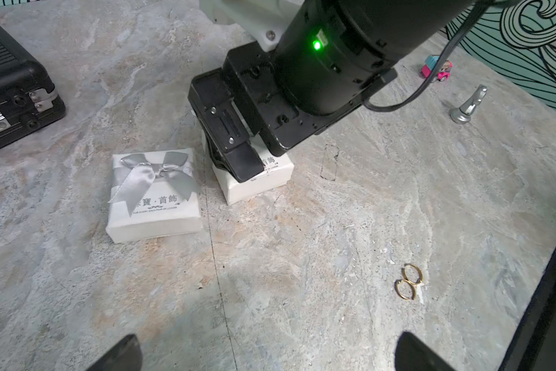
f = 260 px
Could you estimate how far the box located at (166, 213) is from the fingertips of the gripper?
15.4 cm
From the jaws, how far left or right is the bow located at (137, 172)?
Left: 11.4 cm
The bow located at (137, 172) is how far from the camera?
22.8 cm
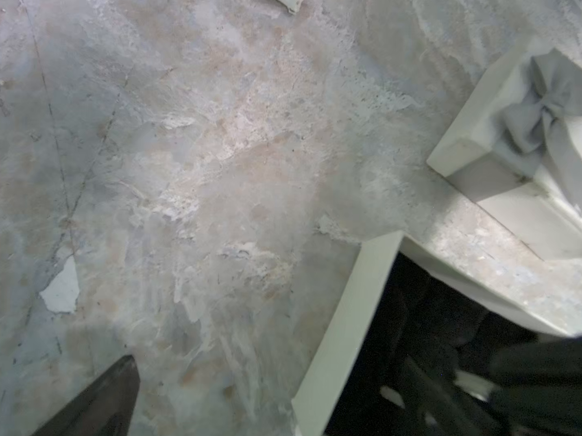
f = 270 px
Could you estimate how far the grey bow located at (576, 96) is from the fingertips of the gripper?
17.3 cm
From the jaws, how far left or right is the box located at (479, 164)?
Right: 9.5 cm
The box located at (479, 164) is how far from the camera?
12.3 cm
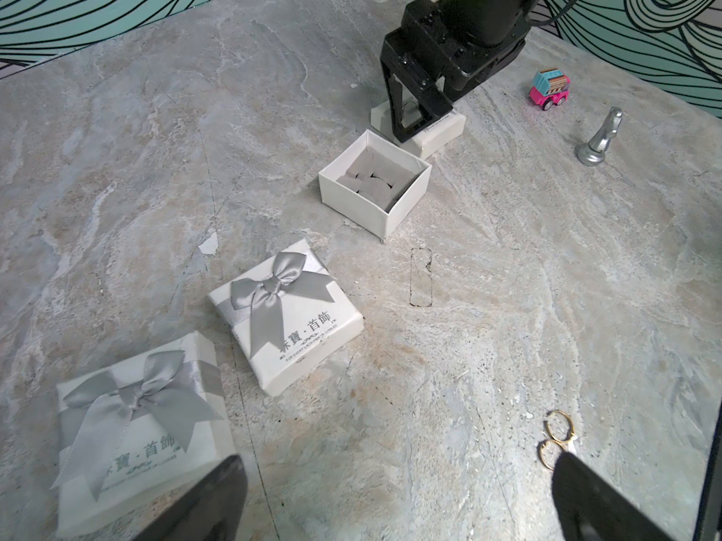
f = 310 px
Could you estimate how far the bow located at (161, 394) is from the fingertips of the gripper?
15.2 cm
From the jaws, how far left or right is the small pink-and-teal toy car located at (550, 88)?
Right: 17.9 cm
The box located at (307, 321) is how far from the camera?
20.4 cm
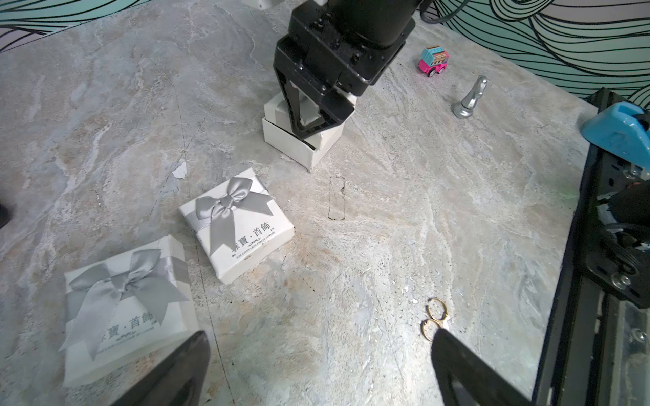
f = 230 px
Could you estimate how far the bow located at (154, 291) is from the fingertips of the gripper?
14.0 cm
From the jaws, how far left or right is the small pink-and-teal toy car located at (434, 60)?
Right: 18.4 cm
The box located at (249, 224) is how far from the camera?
20.0 cm
